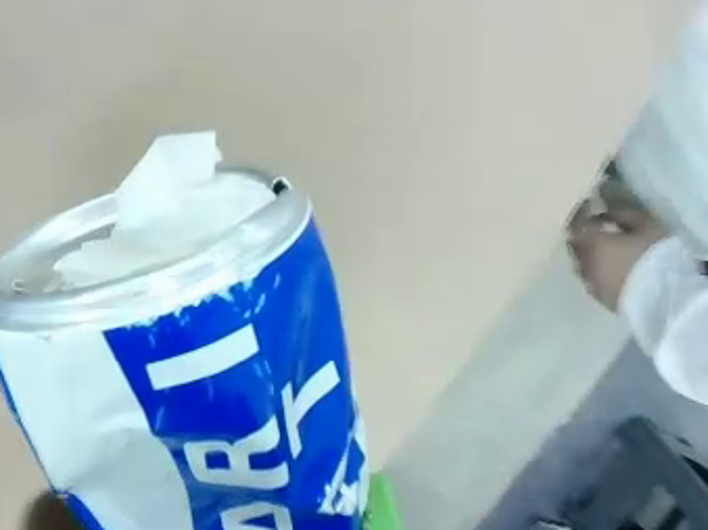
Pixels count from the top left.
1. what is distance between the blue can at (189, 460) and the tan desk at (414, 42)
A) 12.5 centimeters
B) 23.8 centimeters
B
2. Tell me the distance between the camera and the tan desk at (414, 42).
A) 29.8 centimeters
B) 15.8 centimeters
A
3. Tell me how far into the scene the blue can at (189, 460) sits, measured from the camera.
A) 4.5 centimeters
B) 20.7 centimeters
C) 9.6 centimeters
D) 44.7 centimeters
C
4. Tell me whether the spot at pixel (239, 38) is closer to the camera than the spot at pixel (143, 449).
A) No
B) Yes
A
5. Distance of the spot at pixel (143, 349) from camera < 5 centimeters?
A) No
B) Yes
A
